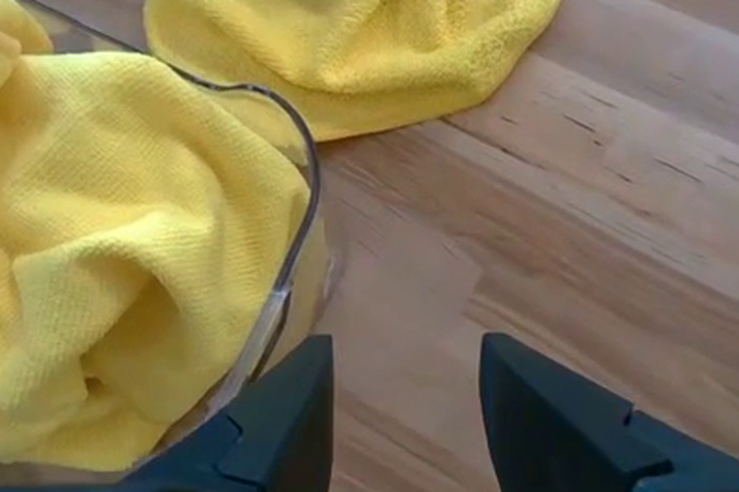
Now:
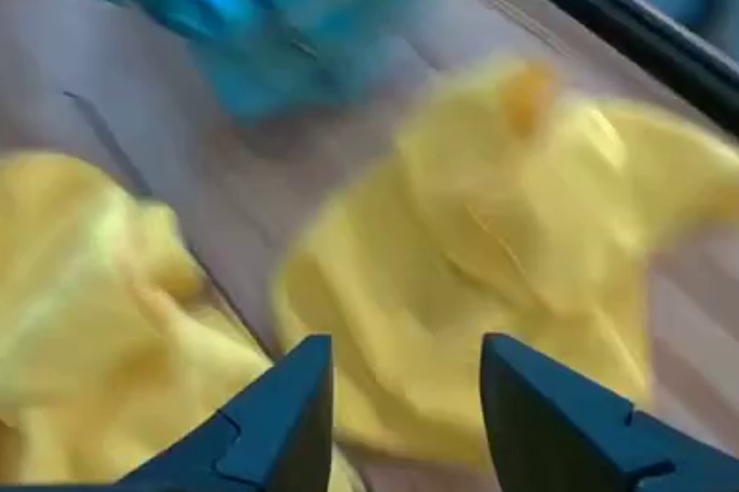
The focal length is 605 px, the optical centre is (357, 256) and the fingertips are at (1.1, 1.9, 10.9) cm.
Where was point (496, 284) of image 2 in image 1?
out of view
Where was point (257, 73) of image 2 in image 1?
out of view
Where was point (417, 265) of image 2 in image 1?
out of view
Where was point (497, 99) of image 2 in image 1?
out of view
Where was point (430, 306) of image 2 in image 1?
out of view
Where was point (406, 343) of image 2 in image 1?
[298, 35]
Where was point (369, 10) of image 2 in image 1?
out of view
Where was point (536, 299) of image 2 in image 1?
out of view
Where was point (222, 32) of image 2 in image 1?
out of view
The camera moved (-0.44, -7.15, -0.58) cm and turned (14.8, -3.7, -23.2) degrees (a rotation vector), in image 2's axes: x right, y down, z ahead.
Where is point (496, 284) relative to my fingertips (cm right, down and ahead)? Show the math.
Same point in image 1: out of view, so can't triangulate
Estimated depth ~ 29.1 cm
Right of the camera = (x - centre x) * depth / focal length = (496 - 357) * 29.1 / 605 = 6.7 cm
Down from the camera = (y - centre y) * depth / focal length = (284 - 256) * 29.1 / 605 = 1.3 cm
Offset = (right, down, depth) - fingertips = (6.7, 1.3, 29.1) - (1.1, 1.9, 10.9) = (5.6, -0.6, 18.2) cm
Between the fingers? no
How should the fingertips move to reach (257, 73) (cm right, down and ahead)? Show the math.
Same point in image 1: out of view, so can't triangulate
Estimated depth ~ 32.9 cm
Right of the camera = (x - centre x) * depth / focal length = (257 - 357) * 32.9 / 605 = -5.4 cm
Down from the camera = (y - centre y) * depth / focal length = (73 - 256) * 32.9 / 605 = -10.0 cm
Offset = (right, down, depth) - fingertips = (-5.4, -10.0, 32.9) - (1.1, 1.9, 10.9) = (-6.5, -11.9, 22.0) cm
Between the fingers? no
